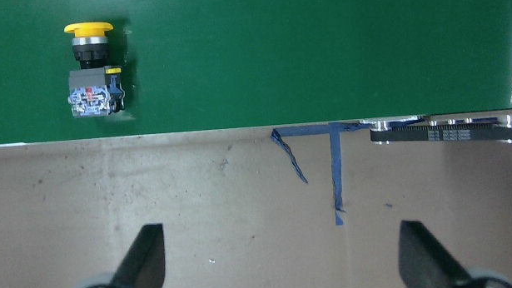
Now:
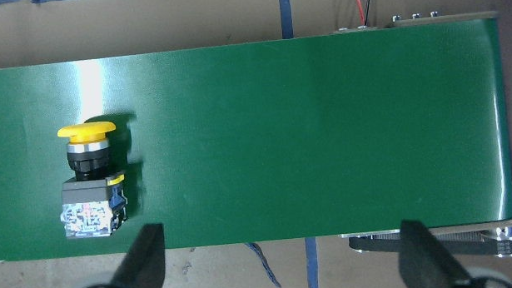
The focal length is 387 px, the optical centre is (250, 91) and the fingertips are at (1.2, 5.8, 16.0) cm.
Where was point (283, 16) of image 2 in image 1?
out of view
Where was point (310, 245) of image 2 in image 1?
[335, 145]
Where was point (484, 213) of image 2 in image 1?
[496, 102]
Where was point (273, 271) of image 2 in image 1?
[301, 169]
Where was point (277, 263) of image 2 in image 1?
[305, 162]
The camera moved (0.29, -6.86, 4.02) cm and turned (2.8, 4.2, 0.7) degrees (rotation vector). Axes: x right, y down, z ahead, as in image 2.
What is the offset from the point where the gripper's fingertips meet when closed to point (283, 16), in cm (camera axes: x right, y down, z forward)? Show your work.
Same point in image 1: out of view, so can't triangulate
Depth: about 36.0 cm
Right of the camera = (x - centre x) * depth / focal length = (283 - 250) * 36.0 / 387 = 3.1 cm
Down from the camera = (y - centre y) * depth / focal length = (16 - 91) * 36.0 / 387 = -7.0 cm
From the fingertips = (right, down, depth) - fingertips = (3.1, -7.0, 36.0) - (1.2, 5.8, 16.0) = (1.9, -12.8, 20.0) cm
Is that point where the fingertips would close? no
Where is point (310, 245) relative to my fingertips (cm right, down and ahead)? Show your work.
Same point in image 1: (335, 145)
Lens distortion: small
With the camera's turn undone = (335, 145) rotated by (-2.8, -4.2, -0.7) degrees = (307, 163)
Shift in y = 163 - 245 = -82 px
Pixels from centre = 163 - 91 = 72 px
Depth = (focal length * move down - pixels from centre * move ahead) / shift = (387 * (-6.86) - 72 * 4.02) / (-82) = (-2654.82 - 289.44) / (-82) = -2944.26 / (-82) = 35.9 cm
Right of the camera = (x - centre x) * depth / focal length = (310 - 250) * 35.9 / 387 = 5.6 cm
Down from the camera = (y - centre y) * depth / focal length = (245 - 91) * 35.9 / 387 = 14.3 cm
From the fingertips = (right, down, depth) - fingertips = (5.6, 14.3, 35.9) - (1.2, 5.8, 16.0) = (4.4, 8.5, 19.9) cm
Is that point where the fingertips would close? no
